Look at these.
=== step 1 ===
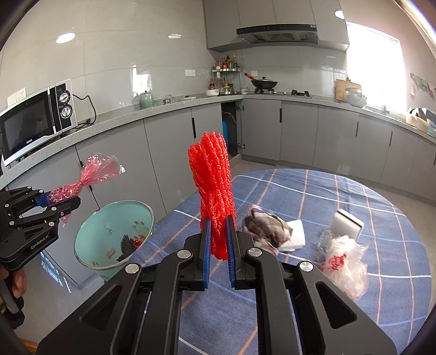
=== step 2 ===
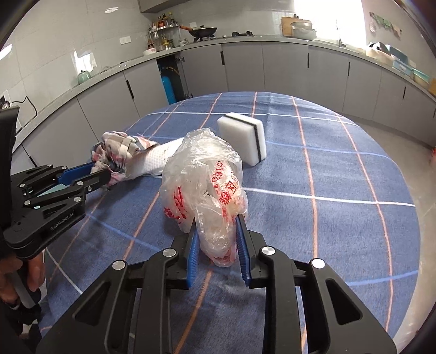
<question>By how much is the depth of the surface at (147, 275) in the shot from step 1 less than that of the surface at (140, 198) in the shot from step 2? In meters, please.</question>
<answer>0.132 m</answer>
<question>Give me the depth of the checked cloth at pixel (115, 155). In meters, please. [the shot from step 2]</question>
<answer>approx. 0.169 m</answer>
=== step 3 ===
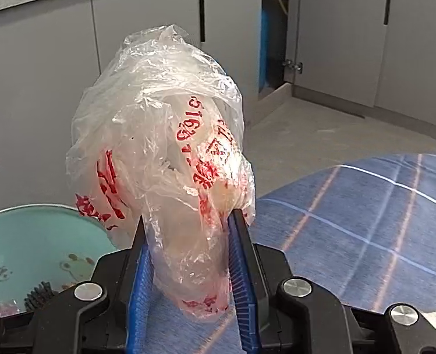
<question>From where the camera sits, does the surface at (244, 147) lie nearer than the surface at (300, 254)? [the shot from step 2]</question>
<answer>no</answer>
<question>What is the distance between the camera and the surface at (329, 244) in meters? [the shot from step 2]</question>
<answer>approx. 0.119 m</answer>
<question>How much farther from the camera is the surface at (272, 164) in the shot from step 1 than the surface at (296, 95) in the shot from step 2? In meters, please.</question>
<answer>0.470 m</answer>
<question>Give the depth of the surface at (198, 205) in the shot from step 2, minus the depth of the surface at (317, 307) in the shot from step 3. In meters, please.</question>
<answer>0.036 m</answer>
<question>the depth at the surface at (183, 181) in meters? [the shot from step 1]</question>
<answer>approx. 1.202 m</answer>
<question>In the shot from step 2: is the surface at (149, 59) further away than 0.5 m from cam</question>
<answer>yes</answer>
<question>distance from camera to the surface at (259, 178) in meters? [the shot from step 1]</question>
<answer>approx. 0.421 m</answer>
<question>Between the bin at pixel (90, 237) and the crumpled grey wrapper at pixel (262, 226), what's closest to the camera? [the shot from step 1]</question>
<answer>the crumpled grey wrapper</answer>
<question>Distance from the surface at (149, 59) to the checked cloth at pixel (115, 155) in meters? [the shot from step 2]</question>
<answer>approx. 1.317 m</answer>
